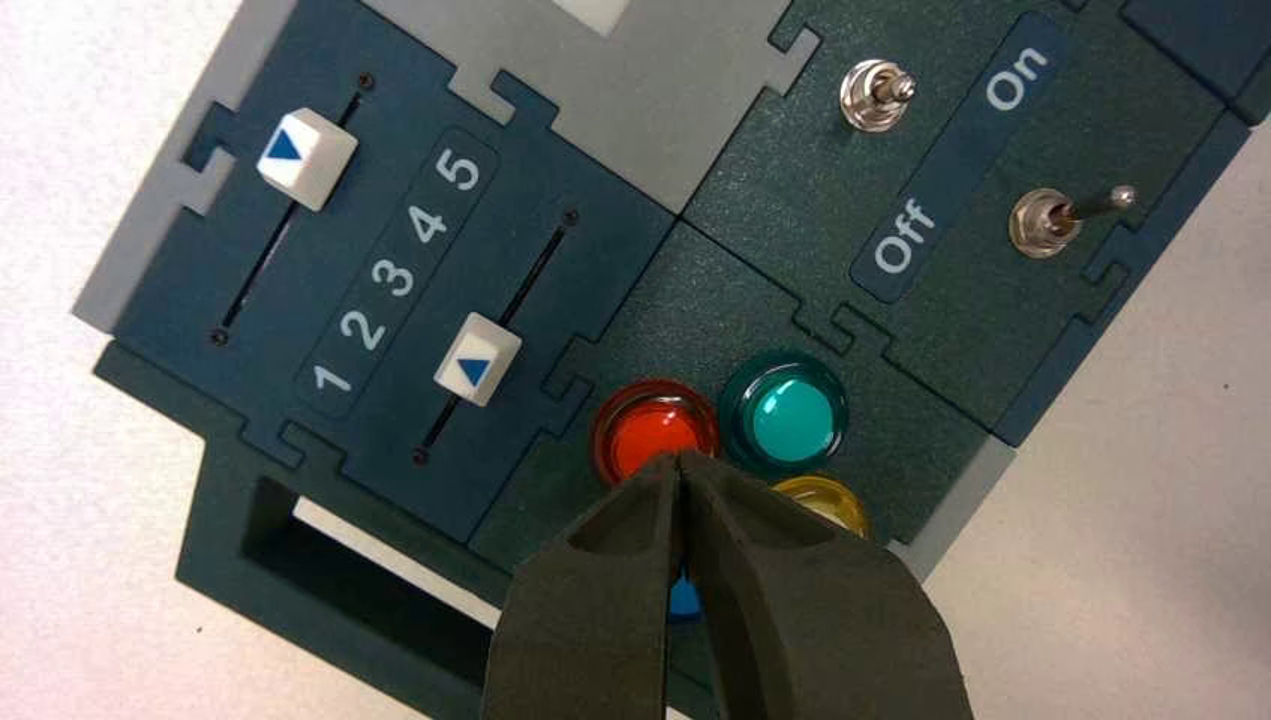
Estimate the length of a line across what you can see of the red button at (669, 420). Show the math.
True size: about 3.1 cm
Edges: (592, 444), (712, 408)
Apparent size = sqrt((712 - 592)^2 + (444 - 408)^2) = 125 px
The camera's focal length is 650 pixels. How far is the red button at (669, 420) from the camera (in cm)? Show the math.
Distance = focal length * true size / apparent size = 650 * 3.1 / 125 = 16.1 cm
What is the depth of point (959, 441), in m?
0.170
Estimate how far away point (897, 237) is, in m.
0.161
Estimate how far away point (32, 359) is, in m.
0.240
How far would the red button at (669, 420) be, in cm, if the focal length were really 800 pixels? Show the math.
Distance = focal length * true size / apparent size = 800 * 3.1 / 125 = 19.8 cm
